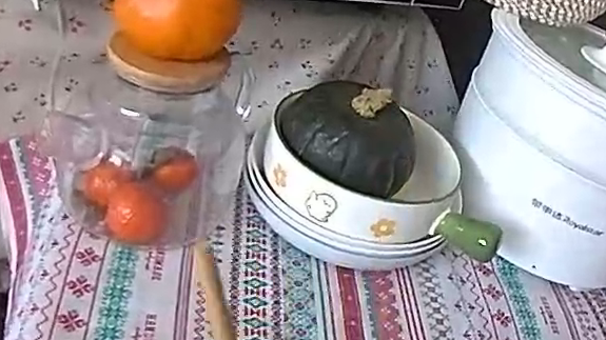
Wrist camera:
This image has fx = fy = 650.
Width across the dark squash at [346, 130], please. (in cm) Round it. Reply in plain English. To grasp the dark squash at [346, 130], the gripper must open about 10 cm.
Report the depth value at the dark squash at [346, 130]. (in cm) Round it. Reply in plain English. Looking through the camera, the dark squash at [346, 130] is about 44 cm away.
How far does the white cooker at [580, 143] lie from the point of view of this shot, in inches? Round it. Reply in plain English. In this image, the depth of the white cooker at [580, 143] is roughly 18 in.
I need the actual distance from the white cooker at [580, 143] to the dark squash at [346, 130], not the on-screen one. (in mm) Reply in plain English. The direct distance between the white cooker at [580, 143] and the dark squash at [346, 130] works out to 176 mm.
